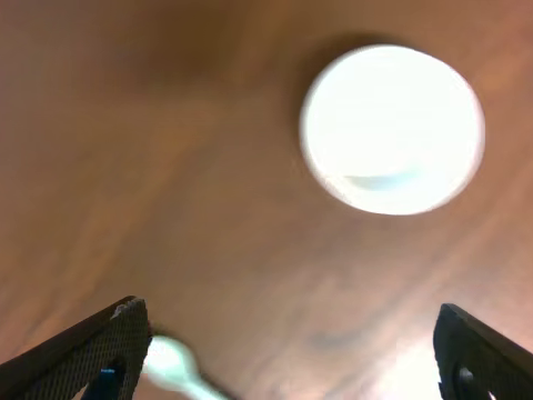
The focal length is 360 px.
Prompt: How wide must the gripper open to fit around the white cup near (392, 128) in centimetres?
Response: 15.6 cm.

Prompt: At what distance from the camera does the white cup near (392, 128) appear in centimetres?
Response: 30.1 cm.

